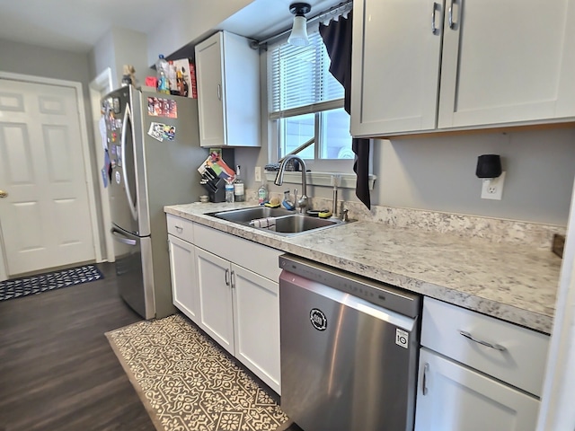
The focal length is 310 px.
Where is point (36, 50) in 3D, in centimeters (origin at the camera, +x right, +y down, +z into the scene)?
(-258, -169, 316)

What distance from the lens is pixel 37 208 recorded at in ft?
11.0

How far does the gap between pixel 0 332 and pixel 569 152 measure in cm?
345

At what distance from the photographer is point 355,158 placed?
170 cm

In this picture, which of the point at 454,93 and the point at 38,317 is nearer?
the point at 454,93

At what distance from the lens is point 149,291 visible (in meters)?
2.34

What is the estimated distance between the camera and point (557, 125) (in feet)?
3.23

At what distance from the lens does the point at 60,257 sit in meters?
3.55

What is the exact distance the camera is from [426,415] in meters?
0.91

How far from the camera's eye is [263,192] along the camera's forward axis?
2314 mm

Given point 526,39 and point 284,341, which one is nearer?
point 526,39

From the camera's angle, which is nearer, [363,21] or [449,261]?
[449,261]

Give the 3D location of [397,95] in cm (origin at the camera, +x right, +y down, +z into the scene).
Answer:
(43, -46, 119)

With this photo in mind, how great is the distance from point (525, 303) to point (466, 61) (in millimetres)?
762

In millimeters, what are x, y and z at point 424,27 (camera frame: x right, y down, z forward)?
(484, -664, 1088)

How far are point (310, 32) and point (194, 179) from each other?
134 centimetres

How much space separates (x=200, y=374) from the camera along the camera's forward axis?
1779 mm

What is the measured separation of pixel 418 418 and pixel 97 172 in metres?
3.99

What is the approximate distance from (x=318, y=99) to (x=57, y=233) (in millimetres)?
3332

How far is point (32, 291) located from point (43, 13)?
2.44 metres

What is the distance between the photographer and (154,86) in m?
2.38

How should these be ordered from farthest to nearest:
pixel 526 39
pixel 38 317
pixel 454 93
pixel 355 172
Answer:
pixel 38 317
pixel 355 172
pixel 454 93
pixel 526 39

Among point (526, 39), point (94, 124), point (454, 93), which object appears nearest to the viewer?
point (526, 39)
